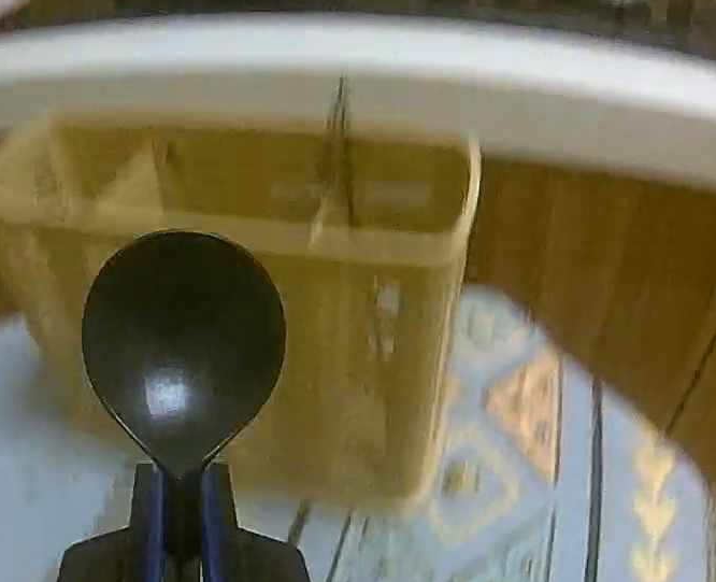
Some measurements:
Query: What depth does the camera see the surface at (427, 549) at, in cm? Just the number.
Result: 26.4
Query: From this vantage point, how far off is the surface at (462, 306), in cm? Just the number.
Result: 39.1
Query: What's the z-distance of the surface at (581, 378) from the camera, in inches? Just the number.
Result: 13.1
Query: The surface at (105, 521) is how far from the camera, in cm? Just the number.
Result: 27.1
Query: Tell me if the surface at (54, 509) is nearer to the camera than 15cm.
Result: no
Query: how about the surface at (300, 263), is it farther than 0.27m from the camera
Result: no
